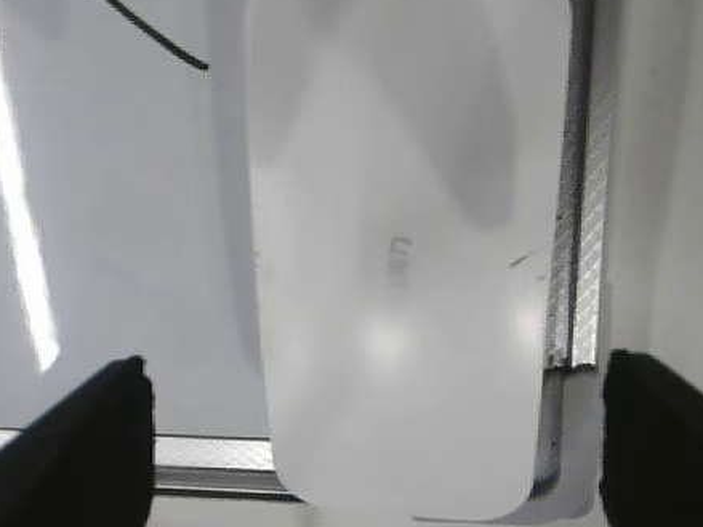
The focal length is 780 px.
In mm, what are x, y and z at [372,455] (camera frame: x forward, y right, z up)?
(183, 5, -44)

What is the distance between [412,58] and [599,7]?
0.158 feet

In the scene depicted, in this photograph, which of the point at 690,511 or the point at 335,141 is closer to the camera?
the point at 690,511

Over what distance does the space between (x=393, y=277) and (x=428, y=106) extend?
0.116ft

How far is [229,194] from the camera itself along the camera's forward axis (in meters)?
0.20

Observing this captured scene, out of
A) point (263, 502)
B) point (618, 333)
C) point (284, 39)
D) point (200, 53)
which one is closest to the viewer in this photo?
point (284, 39)

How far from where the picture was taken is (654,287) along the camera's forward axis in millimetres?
198

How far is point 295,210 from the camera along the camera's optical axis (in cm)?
15.8

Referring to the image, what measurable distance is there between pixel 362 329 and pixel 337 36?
0.196ft

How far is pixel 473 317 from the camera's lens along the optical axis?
0.528 ft

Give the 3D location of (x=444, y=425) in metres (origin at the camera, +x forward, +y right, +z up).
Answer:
(0.175, 0.021, -0.036)

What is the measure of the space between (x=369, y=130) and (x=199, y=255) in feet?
0.23

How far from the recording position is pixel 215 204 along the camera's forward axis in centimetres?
19.7

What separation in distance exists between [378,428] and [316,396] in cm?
1.6

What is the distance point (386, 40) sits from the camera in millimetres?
146

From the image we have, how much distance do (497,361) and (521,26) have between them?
6.8 centimetres

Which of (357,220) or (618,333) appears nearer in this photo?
(357,220)

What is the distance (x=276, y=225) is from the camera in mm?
160

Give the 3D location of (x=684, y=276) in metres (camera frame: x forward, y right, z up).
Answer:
(0.195, 0.083, -0.003)

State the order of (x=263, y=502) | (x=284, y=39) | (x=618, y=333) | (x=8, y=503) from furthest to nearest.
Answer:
(x=263, y=502), (x=618, y=333), (x=284, y=39), (x=8, y=503)

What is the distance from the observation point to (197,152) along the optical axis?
192mm

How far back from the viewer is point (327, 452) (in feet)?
0.60
